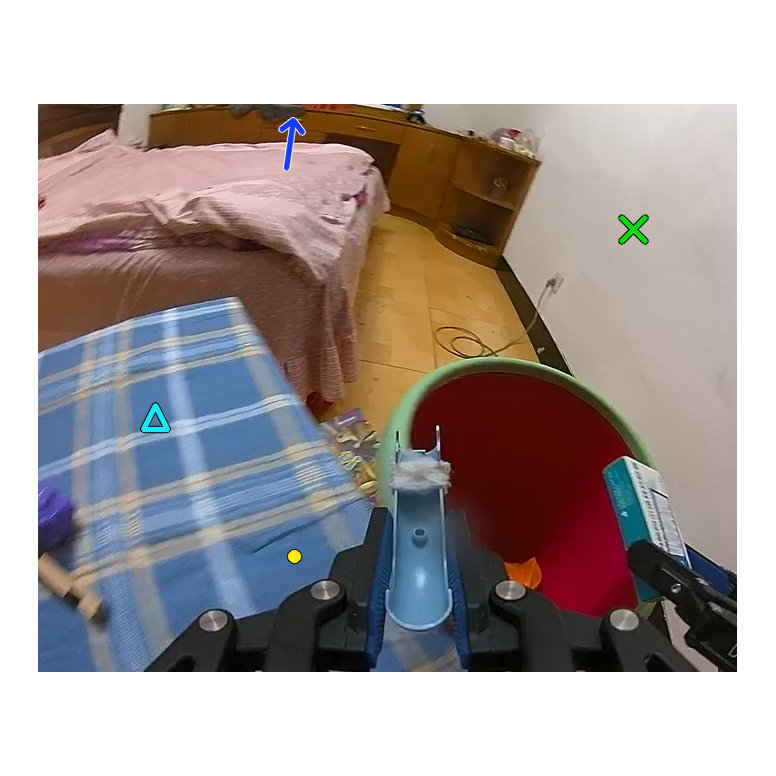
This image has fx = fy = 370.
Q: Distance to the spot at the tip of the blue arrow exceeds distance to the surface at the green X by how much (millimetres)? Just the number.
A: 1328
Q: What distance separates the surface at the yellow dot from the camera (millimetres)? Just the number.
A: 178
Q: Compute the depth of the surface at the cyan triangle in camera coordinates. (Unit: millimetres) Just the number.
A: 227
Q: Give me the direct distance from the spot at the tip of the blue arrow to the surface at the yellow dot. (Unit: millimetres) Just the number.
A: 3172
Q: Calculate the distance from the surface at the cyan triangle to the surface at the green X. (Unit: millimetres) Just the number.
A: 1383
